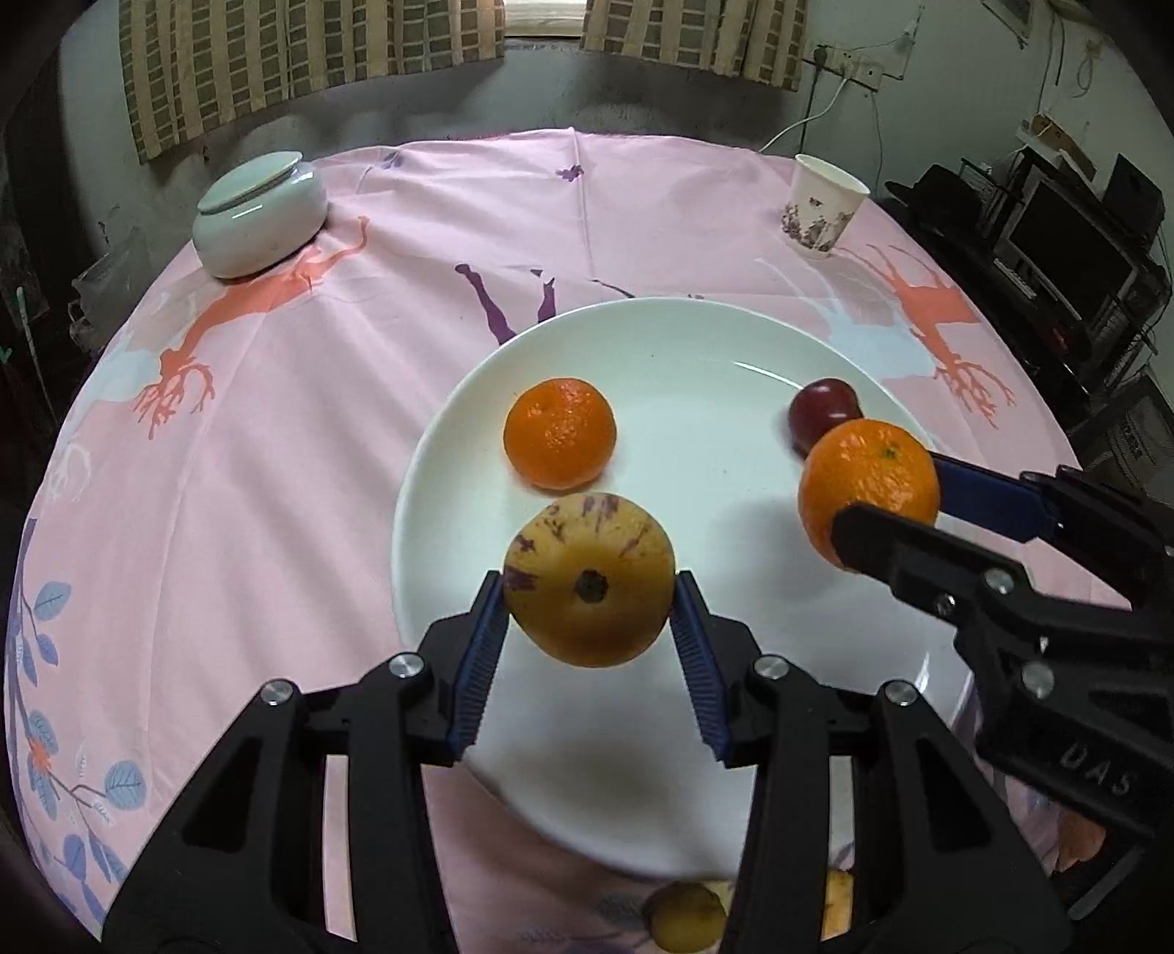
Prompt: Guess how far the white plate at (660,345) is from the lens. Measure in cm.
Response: About 22.4 centimetres.

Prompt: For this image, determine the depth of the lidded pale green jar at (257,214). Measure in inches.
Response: About 9.8 inches.

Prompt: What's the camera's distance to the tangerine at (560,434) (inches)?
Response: About 6.6 inches.

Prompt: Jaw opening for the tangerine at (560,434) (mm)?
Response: About 44 millimetres.

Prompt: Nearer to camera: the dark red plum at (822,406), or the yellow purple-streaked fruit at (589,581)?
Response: The yellow purple-streaked fruit.

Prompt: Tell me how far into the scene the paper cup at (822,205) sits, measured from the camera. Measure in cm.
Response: About 29.5 centimetres.

